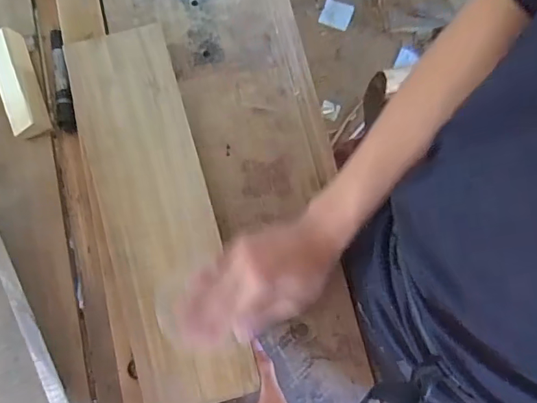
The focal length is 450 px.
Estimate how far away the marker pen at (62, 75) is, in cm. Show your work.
Edge pixels: (52, 30), (67, 133)
Physical size parallel to the image plane ≈ 12.7 cm
Apparent size = √((67 - 52)² + (133 - 30)²) = 104 px
Distance from the camera = focal length · physical size / apparent size = 450 · 12.7 / 104 = 55.0 cm
